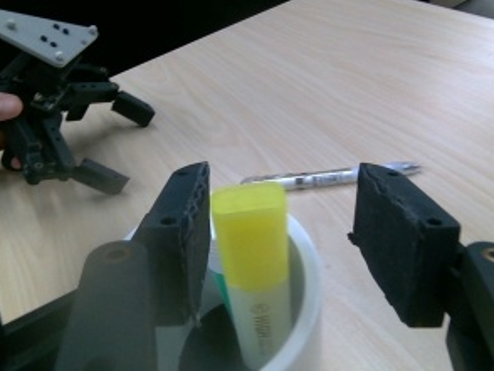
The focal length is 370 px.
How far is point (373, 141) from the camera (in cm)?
31.2
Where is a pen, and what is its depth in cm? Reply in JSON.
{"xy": [294, 182], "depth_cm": 28.2}
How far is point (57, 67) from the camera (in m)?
0.271
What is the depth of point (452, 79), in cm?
35.8
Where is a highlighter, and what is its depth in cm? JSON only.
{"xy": [247, 205], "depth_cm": 9.8}
